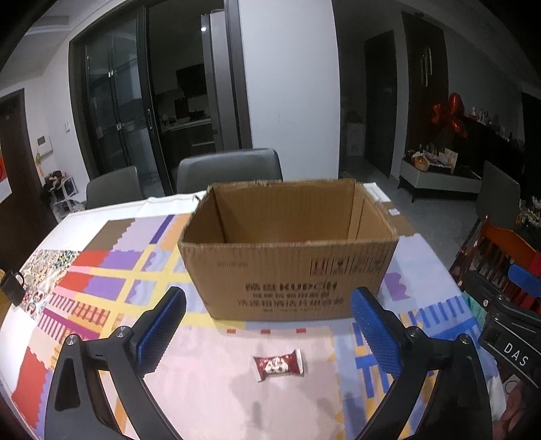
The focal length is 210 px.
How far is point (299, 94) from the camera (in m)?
1.084
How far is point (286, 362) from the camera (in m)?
0.214
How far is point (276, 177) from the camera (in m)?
0.673
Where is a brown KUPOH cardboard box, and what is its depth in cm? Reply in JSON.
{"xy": [267, 251], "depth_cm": 19.3}
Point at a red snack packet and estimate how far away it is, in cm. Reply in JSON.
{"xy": [286, 364], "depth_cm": 21.2}
